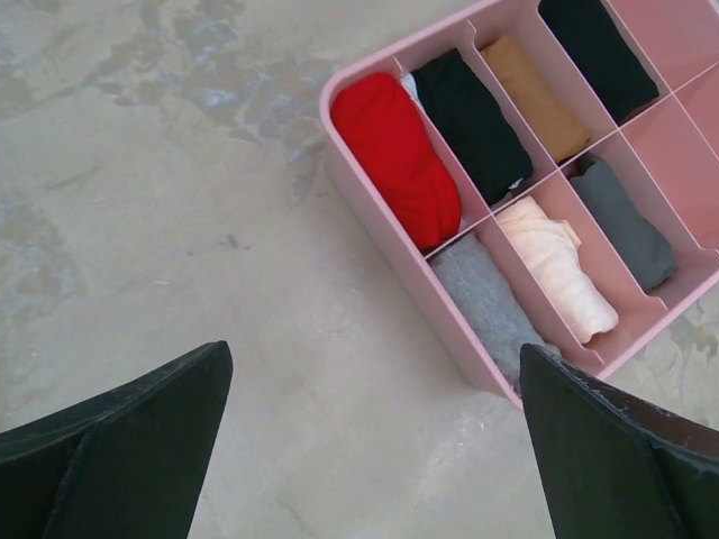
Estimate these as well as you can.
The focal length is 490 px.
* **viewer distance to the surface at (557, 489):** 0.108 metres
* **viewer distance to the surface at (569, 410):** 0.101 metres
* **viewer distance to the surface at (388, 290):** 0.352 metres
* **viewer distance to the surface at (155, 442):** 0.104 metres
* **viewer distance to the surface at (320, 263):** 0.349 metres
